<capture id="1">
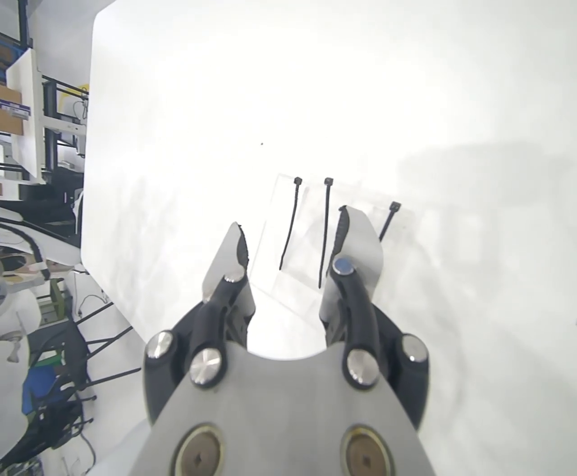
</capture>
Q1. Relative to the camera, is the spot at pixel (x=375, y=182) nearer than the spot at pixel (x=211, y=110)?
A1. Yes

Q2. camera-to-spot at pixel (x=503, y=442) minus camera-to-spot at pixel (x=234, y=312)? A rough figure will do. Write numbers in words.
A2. Two inches

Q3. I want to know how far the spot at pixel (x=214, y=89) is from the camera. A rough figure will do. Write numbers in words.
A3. Nine inches

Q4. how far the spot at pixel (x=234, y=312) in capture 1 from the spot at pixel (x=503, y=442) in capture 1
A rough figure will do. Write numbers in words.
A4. Seven inches

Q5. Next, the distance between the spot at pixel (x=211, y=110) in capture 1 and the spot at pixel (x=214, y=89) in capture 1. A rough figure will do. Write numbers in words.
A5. One inch

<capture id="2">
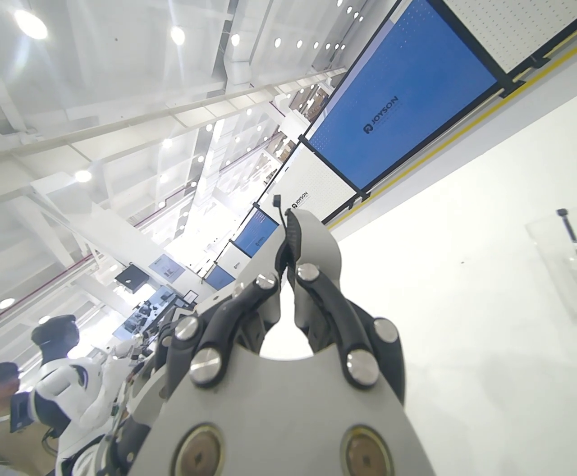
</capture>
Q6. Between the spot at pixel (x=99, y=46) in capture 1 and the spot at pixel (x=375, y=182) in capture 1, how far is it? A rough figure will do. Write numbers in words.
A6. Twenty-five inches

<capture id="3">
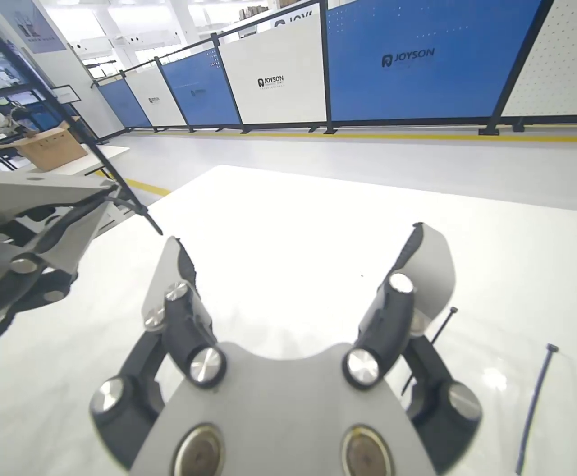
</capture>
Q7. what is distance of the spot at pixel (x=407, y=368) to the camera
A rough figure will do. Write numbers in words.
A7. Eight inches

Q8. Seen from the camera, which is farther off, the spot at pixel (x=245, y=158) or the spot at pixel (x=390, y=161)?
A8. The spot at pixel (x=245, y=158)

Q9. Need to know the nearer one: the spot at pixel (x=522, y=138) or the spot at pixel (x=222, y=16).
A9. The spot at pixel (x=522, y=138)

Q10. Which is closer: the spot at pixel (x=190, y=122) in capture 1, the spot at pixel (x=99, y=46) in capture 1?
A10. The spot at pixel (x=190, y=122) in capture 1

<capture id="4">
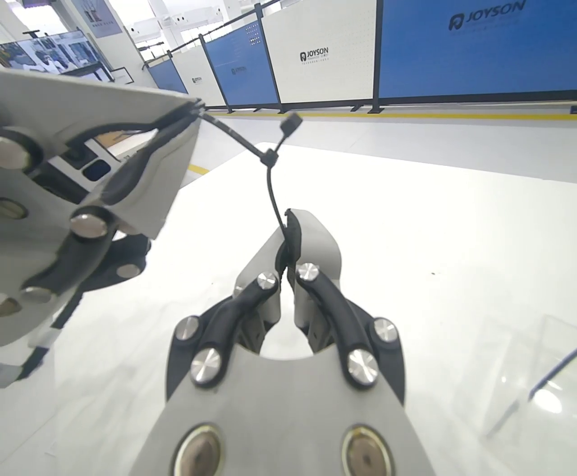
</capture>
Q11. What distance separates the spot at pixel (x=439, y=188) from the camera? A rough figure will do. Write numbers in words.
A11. Twelve inches

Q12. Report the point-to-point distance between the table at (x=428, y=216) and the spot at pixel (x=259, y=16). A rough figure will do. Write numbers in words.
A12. One hundred eighteen inches

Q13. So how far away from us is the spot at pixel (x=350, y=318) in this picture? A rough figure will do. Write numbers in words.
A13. Three inches

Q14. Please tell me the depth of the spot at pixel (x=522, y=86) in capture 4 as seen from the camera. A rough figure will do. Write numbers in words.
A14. Fifty-seven inches

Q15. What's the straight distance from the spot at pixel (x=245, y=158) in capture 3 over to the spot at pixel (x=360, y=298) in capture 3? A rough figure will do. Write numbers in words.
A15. Eighty-three inches

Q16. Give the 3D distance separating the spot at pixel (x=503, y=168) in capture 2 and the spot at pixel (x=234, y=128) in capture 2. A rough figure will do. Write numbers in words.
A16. Three hundred fifty-eight inches

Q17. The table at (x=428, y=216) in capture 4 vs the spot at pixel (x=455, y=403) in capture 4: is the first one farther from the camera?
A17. Yes

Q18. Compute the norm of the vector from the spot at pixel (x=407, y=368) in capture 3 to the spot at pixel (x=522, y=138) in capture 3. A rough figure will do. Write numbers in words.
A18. Eighty-six inches

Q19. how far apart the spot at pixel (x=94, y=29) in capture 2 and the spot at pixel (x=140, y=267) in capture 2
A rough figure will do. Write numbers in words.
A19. Two hundred three inches

